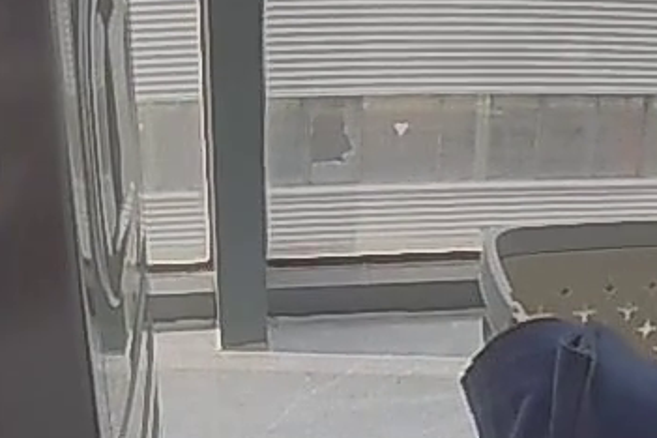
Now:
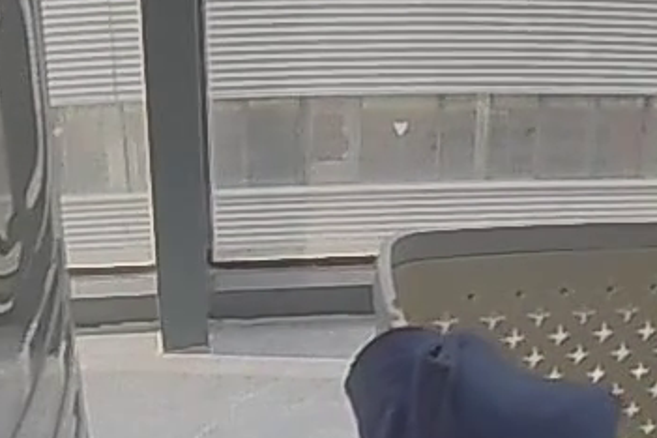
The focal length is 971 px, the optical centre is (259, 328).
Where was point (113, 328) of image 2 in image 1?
[174, 325]
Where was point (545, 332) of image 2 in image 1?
[636, 325]
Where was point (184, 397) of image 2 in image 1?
[247, 394]
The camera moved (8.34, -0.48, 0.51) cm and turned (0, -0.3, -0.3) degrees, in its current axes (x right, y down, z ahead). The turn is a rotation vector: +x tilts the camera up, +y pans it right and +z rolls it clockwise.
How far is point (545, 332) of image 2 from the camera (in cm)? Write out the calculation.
Same point in image 1: (636, 325)
Lens distortion: too large to triangulate
Depth: about 78.7 cm
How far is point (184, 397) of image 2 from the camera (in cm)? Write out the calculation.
Same point in image 1: (247, 394)
Lens distortion: small
With the camera's turn undone = (247, 394) rotated by (0, 0.3, 0.3) degrees = (252, 394)
Disparity in x = 252 - 184 = 68 px
Pixels from centre = 252 - 259 = -7 px
Depth = (focal length * move right - pixels from centre * move ahead) / disparity = (971 * 8.34 - (-7) * 0.51) / 68 = (8098.14 - (-3.57)) / 68 = 8101.71 / 68 = 119.1 cm
